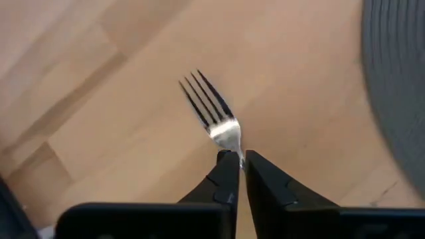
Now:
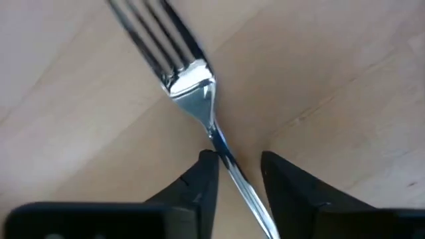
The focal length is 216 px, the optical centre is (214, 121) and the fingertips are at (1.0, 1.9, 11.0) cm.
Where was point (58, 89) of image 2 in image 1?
[137, 138]
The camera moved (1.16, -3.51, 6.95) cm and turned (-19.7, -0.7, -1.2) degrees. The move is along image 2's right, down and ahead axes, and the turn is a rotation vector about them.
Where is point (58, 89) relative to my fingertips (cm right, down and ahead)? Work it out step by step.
In image 1: (137, 138)
Lens distortion: small
Corrected for the turn = (137, 138) rotated by (19.7, 0.7, 1.2) degrees = (138, 61)
Disparity in x = 138 − 58 = 80 px
Pixels from centre = 138 − 214 = -76 px
Depth = (focal length × move right − pixels from centre × move ahead) / disparity = (216 × 1.16 − (-76) × 6.95) / 80 = (250.56 − (-528.2)) / 80 = 778.76 / 80 = 9.7 cm
Right of the camera ≈ -7.2 cm
Down from the camera ≈ -1.4 cm
Offset = (right, down, depth) − fingertips = (-7.2, -1.4, 9.7) − (1.0, 1.9, 11.0) = (-8.2, -3.3, -1.3) cm
Between the fingers? no
